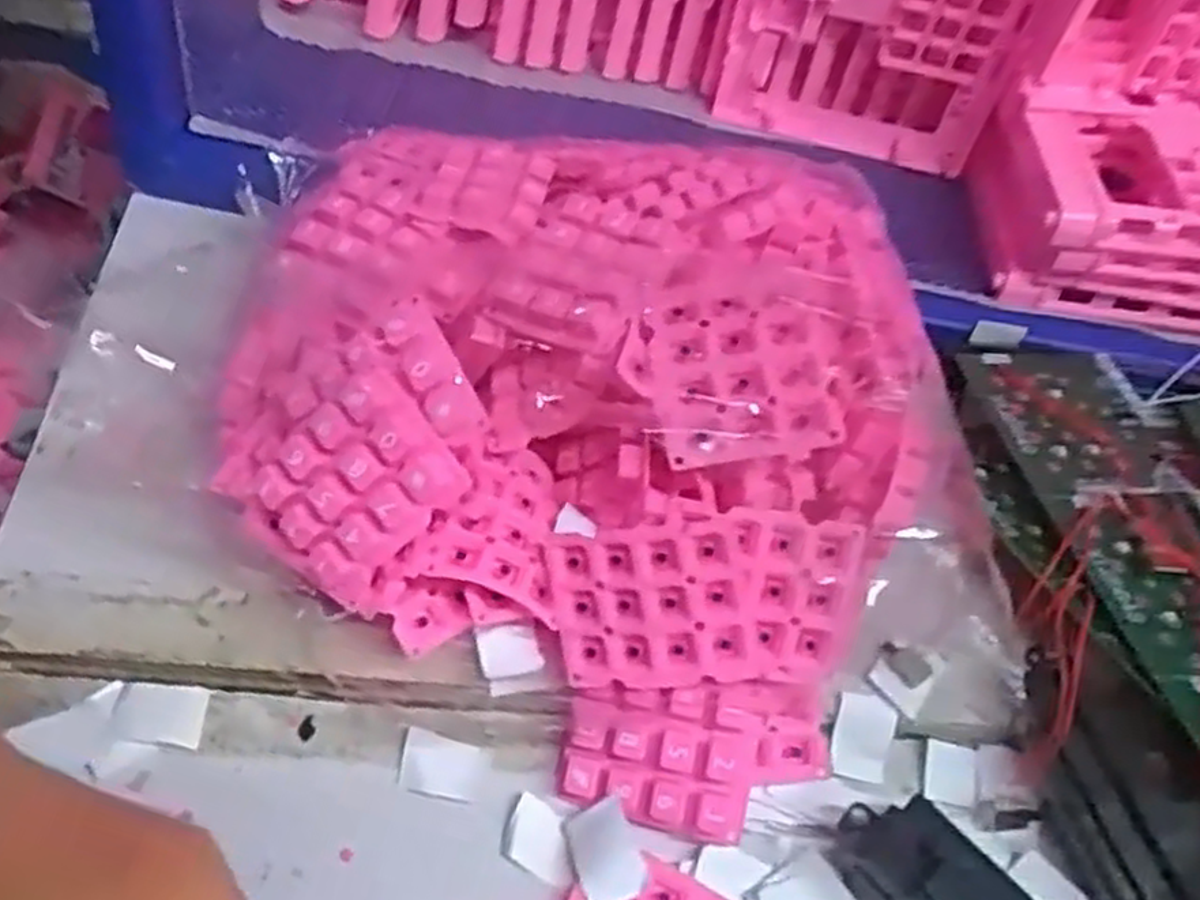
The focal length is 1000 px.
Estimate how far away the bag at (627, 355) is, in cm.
35.1
